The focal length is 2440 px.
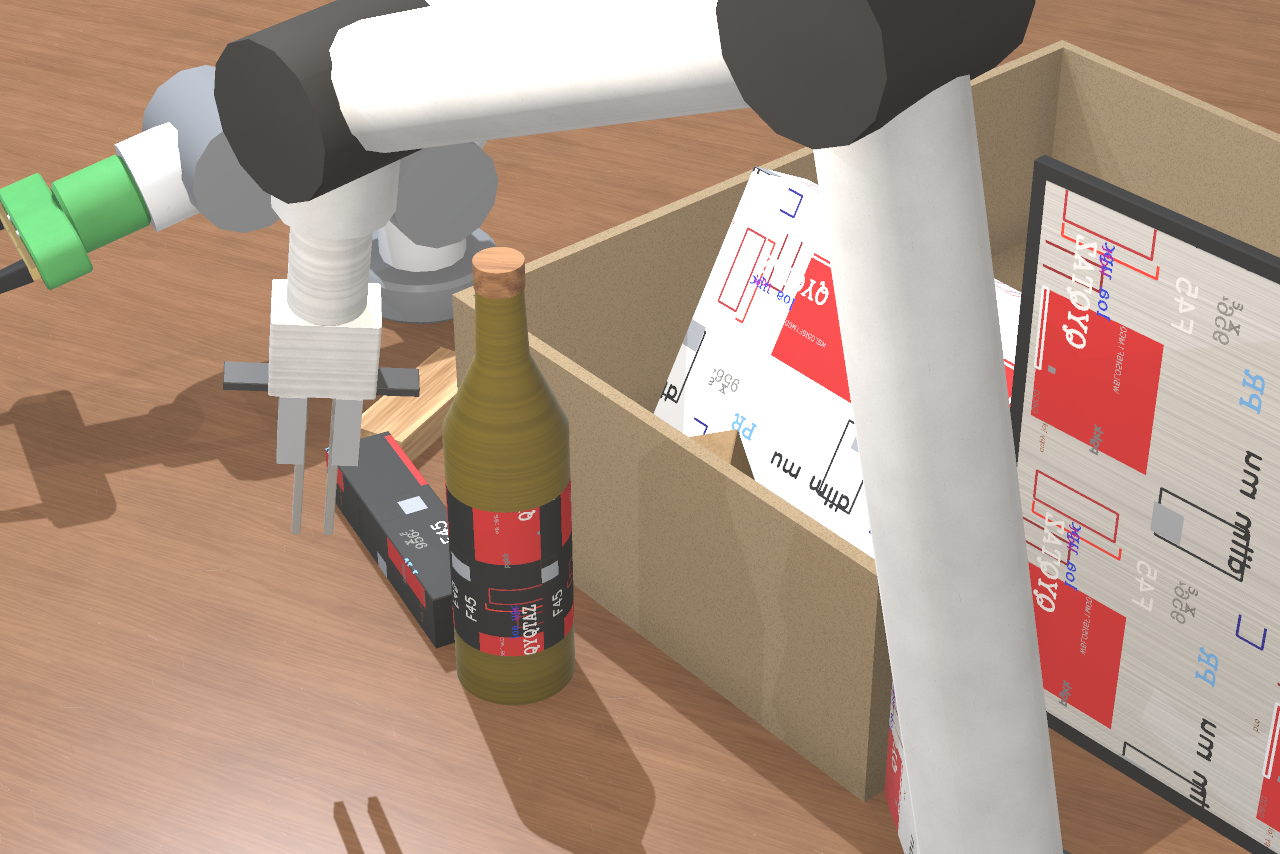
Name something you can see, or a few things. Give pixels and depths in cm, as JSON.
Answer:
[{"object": "bottle", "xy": [508, 504], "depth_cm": 144.1}]

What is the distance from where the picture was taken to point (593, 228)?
2.027 meters

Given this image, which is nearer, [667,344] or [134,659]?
[134,659]

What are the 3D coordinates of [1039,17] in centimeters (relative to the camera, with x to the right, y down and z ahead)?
(38.8, -39.8, 236.5)

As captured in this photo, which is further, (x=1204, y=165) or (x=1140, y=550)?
(x=1204, y=165)

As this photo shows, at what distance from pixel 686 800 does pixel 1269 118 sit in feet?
3.398

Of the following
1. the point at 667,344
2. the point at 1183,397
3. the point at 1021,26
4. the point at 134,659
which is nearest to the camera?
the point at 1021,26

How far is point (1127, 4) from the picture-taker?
2389 mm

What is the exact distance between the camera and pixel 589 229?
2.026m

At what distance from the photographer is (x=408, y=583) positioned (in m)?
1.592

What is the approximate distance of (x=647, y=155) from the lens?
213.4 centimetres

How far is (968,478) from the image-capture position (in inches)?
39.96

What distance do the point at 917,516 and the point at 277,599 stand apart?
2.292ft

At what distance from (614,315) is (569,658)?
0.285 meters

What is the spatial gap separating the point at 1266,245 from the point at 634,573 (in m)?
0.592

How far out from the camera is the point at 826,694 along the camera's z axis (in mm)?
1443

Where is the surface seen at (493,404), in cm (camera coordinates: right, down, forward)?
(-8.5, -1.3, 141.8)

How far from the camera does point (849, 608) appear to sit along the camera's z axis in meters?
1.392
